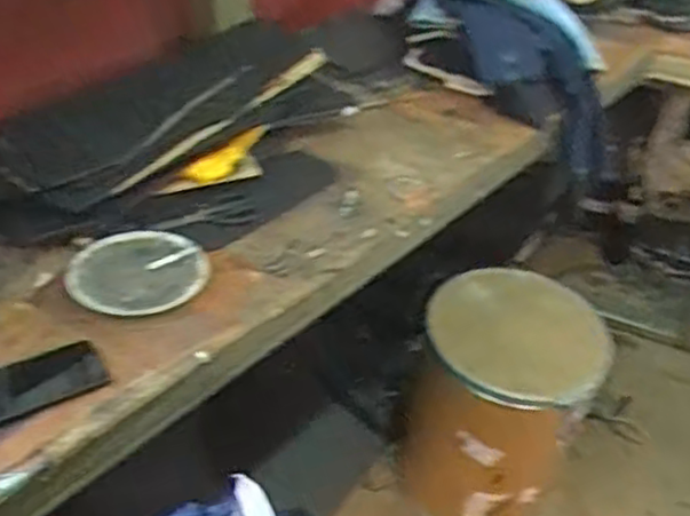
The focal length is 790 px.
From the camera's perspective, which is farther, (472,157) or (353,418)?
(353,418)

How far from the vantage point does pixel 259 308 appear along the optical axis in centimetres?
102.0

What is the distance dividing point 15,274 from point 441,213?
65.7 cm

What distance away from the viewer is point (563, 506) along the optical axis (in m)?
1.812

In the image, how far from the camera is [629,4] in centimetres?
194.5

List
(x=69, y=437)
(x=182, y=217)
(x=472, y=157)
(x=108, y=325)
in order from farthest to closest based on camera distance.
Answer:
(x=472, y=157) > (x=182, y=217) > (x=108, y=325) > (x=69, y=437)

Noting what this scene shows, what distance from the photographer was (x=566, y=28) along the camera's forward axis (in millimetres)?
1513

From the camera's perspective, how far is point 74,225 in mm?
1071

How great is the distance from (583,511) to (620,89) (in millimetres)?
993

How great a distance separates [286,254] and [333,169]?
0.594 ft

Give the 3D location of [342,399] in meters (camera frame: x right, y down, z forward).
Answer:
(-0.005, 0.327, 1.823)

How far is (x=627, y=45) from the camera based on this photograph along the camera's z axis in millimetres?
1881

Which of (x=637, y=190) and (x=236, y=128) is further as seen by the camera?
(x=637, y=190)

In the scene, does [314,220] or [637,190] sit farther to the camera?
[637,190]

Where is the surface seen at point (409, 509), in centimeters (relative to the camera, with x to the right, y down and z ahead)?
(13.8, 54.2, 169.7)

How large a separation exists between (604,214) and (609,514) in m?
1.112

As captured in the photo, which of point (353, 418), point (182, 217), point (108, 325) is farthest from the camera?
point (353, 418)

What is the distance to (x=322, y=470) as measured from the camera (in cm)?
183.3

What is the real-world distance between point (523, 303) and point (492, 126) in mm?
350

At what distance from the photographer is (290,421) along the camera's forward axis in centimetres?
188.1

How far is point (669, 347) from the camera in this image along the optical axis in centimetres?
226.1

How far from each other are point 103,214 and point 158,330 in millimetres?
220

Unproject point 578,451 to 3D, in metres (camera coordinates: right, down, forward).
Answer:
(0.574, 0.476, 1.936)
